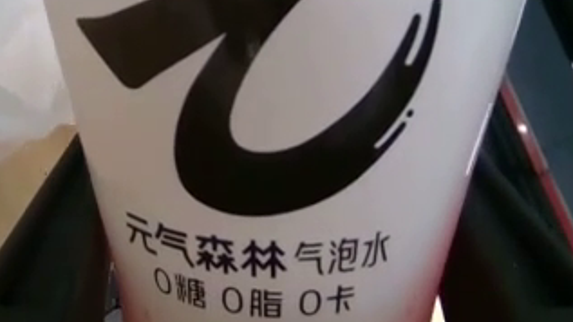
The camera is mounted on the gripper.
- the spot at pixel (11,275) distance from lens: 0.082 meters.
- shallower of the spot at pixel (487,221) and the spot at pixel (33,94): The spot at pixel (487,221).
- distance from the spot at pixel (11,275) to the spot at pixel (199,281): 0.027 meters.
